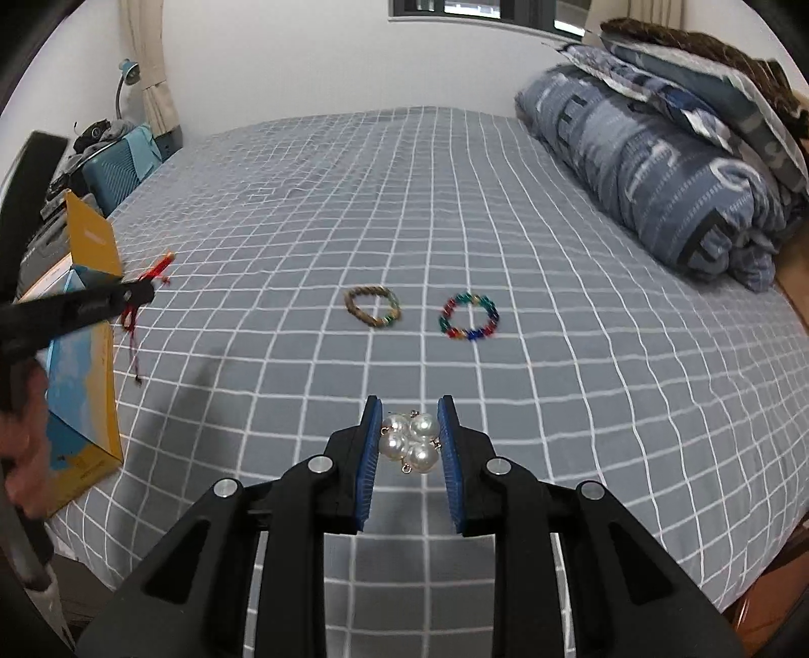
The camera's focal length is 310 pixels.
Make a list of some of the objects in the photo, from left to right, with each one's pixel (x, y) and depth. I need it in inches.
- brown beaded bracelet: [394, 315], 12.2 in
- colorful beaded bracelet: [466, 297], 13.1 in

